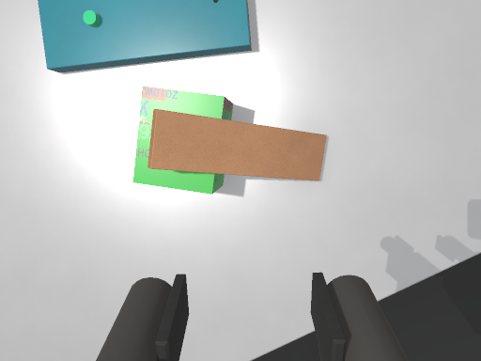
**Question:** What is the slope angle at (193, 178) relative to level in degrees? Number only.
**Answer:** 0

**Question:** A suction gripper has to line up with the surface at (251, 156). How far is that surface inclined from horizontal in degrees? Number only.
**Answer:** 35

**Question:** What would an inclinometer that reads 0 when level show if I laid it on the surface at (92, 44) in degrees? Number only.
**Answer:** 0

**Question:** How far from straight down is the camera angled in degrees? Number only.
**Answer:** 8

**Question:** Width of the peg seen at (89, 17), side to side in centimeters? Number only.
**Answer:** 1.2

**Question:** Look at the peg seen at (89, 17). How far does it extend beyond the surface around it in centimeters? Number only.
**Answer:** 0.8

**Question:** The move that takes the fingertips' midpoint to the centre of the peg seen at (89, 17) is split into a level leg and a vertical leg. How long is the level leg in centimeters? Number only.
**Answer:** 21.4

